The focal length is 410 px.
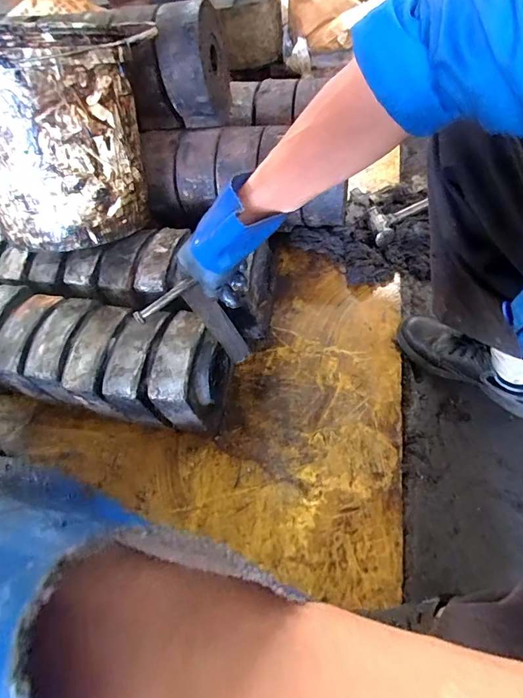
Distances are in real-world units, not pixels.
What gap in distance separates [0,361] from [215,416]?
0.35m

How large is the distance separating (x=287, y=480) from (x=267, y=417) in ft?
0.36

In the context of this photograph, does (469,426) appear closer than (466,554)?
No

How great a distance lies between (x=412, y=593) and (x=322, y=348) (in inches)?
15.59

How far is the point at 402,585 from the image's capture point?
58.1 centimetres

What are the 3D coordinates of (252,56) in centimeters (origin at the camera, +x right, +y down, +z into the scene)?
(-2.6, -93.8, 121.9)

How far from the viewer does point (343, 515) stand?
0.64 metres

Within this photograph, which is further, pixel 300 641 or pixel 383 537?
pixel 383 537

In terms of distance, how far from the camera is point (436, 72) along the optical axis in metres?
0.29

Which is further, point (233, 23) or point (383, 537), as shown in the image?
point (233, 23)

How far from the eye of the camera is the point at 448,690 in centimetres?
10.2

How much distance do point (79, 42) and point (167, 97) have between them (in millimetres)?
251

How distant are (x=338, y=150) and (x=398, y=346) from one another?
0.46 meters

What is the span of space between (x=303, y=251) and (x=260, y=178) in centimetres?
50.8

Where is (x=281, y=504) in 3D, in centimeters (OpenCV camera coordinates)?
(3.4, 23.5, 66.1)

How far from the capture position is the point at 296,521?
2.115ft

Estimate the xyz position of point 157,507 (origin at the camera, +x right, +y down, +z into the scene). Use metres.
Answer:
(-0.161, 0.244, 0.687)

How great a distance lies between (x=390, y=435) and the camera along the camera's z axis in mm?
680

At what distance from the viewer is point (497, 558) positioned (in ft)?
1.87

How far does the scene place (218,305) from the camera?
0.59m

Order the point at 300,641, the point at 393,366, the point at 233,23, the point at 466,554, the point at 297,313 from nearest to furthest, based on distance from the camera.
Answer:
the point at 300,641 < the point at 466,554 < the point at 393,366 < the point at 297,313 < the point at 233,23

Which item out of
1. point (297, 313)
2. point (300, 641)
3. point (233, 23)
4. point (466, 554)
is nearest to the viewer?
point (300, 641)

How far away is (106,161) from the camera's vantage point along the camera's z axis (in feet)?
2.21
